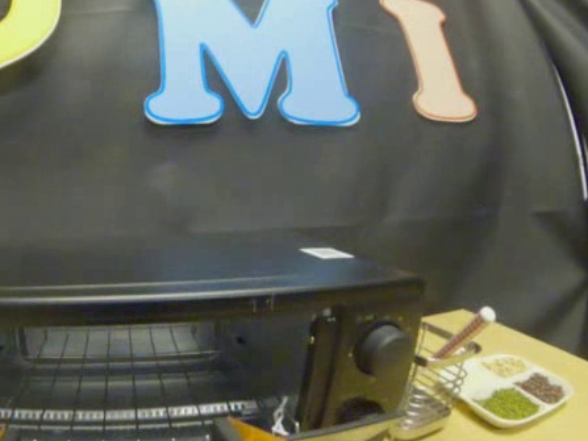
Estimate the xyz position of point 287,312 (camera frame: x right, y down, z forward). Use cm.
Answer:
(-0.2, 6.1, 24.7)

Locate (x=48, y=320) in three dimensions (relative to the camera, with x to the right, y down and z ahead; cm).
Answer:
(-12.8, 6.2, 18.9)

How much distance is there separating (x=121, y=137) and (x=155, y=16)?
0.238 m

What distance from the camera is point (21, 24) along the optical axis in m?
0.465

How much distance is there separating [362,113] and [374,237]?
23.4 centimetres

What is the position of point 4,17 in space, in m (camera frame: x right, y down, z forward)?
(-0.389, -0.369, 0.458)

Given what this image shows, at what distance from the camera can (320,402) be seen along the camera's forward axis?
10.82 inches

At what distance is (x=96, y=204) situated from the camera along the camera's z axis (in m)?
0.533

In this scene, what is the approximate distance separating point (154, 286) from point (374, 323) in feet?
0.476

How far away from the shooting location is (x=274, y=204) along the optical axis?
643 millimetres

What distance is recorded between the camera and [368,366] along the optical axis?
0.265 meters

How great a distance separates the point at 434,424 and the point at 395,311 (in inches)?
8.61

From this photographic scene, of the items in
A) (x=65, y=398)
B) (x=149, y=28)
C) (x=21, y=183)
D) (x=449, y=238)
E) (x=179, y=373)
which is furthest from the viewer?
(x=449, y=238)

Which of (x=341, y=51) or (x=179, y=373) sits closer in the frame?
(x=179, y=373)

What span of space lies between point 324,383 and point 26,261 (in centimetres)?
25.6

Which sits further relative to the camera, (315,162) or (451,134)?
(451,134)

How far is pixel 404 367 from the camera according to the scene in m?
0.287

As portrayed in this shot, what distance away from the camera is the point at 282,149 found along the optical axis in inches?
25.53

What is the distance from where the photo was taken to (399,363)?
0.890ft

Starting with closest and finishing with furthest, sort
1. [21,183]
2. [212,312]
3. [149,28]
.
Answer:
[212,312], [21,183], [149,28]

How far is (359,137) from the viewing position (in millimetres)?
710

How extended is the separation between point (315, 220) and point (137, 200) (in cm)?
27.7

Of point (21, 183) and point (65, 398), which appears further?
point (21, 183)
